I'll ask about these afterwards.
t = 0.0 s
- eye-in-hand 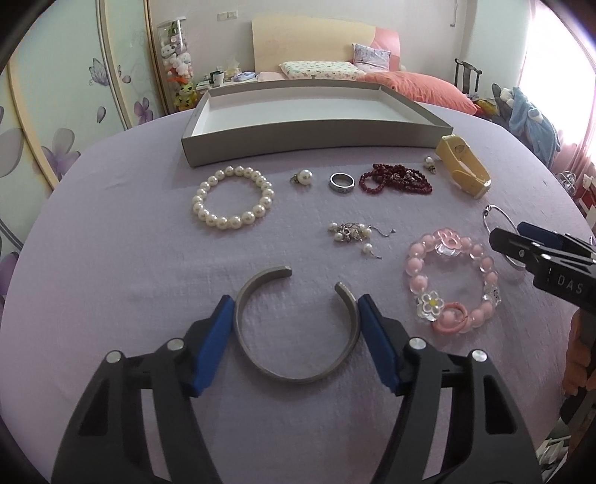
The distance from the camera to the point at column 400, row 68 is 68 in.
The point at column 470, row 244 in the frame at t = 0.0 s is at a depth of 6 in.
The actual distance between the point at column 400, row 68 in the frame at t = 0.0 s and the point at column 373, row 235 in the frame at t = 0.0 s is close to 105 in.
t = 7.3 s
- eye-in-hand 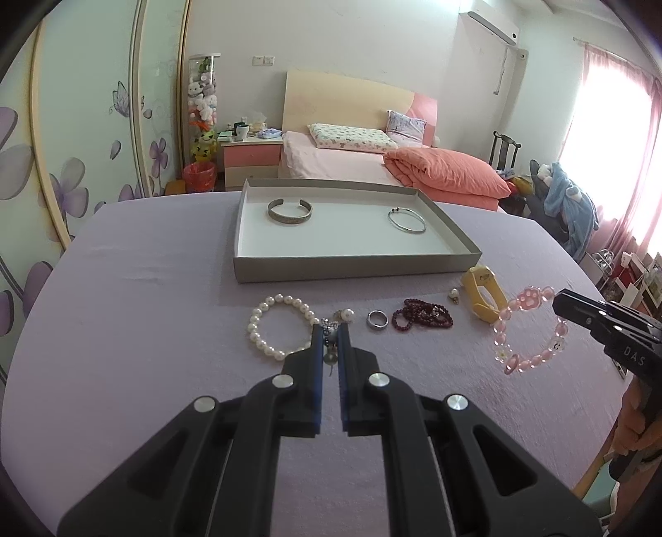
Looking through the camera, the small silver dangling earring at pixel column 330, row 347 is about 5 in away.
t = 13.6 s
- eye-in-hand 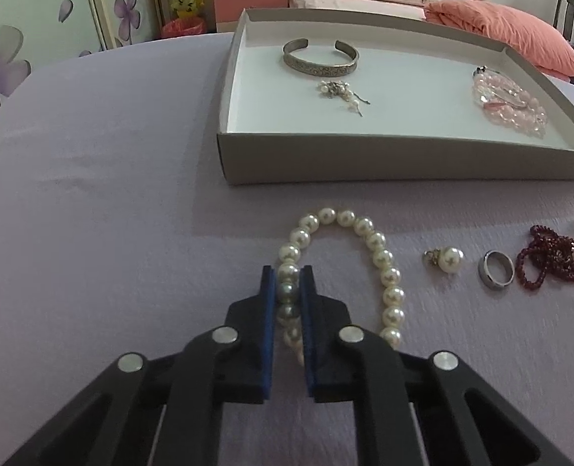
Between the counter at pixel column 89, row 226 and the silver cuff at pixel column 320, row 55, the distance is 9 in.
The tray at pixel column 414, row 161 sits 6 in from the camera.
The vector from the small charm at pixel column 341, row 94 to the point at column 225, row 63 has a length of 4 in.
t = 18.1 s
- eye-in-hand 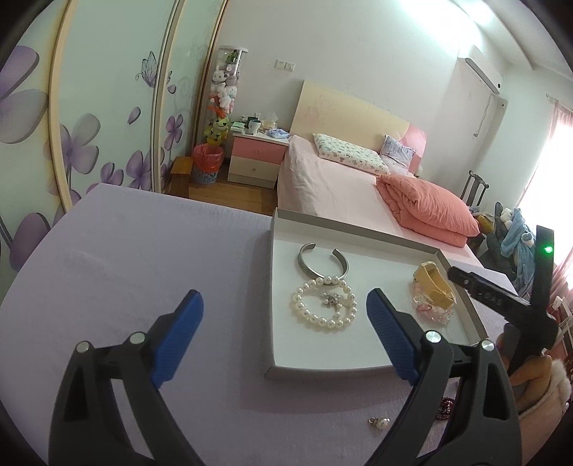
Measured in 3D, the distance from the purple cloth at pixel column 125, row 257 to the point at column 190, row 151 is 79 in.
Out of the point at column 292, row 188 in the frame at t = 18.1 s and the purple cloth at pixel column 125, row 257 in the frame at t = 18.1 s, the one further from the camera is the point at column 292, row 188 in the frame at t = 18.1 s.
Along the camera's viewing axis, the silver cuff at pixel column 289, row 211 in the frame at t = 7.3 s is 15 in out.
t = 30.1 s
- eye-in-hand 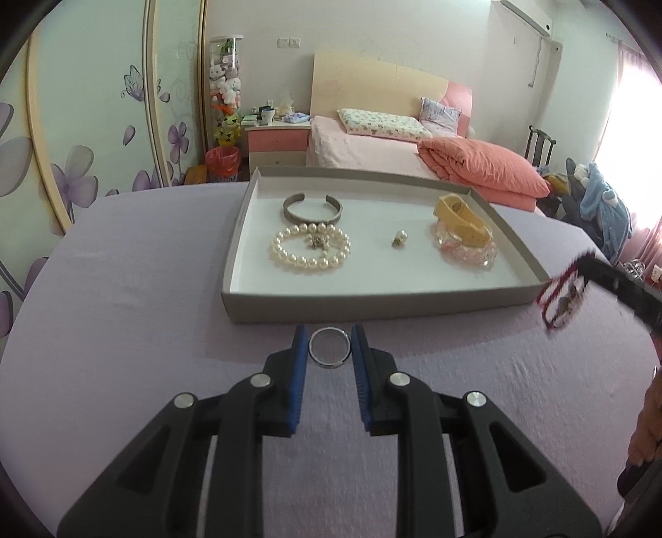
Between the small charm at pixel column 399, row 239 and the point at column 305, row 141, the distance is 66 in.
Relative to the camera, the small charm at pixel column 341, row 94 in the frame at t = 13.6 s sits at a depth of 8 in.
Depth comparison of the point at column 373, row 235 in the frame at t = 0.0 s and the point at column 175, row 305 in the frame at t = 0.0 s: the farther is the point at column 373, row 235 in the frame at t = 0.0 s.
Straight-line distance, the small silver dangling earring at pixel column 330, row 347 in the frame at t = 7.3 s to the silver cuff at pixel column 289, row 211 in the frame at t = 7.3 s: 12 in.
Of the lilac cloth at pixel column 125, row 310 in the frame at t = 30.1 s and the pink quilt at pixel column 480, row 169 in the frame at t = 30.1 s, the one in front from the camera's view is the lilac cloth.
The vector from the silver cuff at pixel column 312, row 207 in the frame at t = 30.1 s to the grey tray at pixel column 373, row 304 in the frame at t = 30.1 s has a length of 6 in.
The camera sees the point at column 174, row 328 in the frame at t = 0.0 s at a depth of 4 in.
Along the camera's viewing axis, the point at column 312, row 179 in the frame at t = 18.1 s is 51 in out.
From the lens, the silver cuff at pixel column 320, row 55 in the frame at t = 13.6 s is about 10 in away.
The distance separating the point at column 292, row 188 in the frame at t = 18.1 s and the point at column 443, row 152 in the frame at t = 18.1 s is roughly 87 in.
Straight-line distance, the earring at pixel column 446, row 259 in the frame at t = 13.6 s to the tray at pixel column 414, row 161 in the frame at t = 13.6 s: 2 in.
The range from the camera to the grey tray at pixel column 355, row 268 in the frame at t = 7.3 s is 11 in.
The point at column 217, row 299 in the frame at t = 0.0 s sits 5 in from the camera.
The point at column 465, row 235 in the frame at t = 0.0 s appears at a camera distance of 6 in.
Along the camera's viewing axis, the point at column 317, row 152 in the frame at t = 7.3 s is 63 in out.
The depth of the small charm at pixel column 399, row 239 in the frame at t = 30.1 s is 10 in.
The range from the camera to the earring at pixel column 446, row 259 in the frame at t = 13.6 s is 5 in.
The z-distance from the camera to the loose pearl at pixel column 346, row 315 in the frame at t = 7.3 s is 10 in.
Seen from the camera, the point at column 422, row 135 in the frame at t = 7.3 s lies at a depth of 81 in.
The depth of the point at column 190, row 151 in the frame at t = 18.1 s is 74 in.
